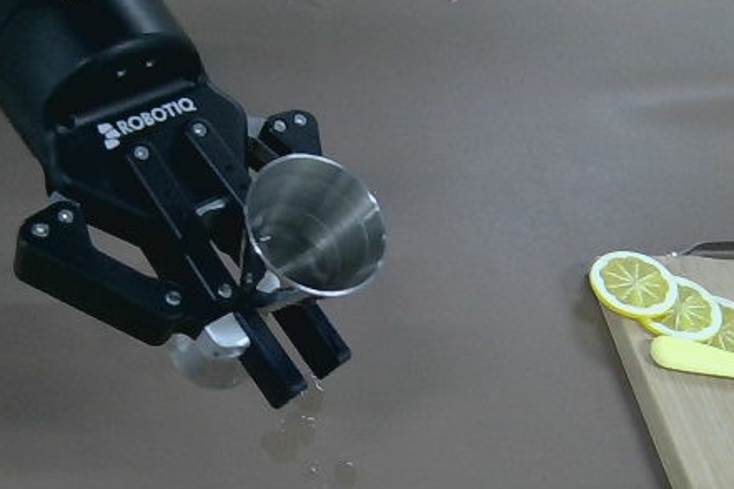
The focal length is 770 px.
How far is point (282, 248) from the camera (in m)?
0.274
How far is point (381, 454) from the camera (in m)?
0.447
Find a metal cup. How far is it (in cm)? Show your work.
Position in the image: (315, 225)
Opposite edges: (316, 157), (316, 295)
Size in pixels = 295 - 157 = 138 px
Real size ≈ 4.6 cm
Depth = focal length * real size / size in pixels = 770 * 4.6 / 138 = 25.7 cm
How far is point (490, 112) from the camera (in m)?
0.646
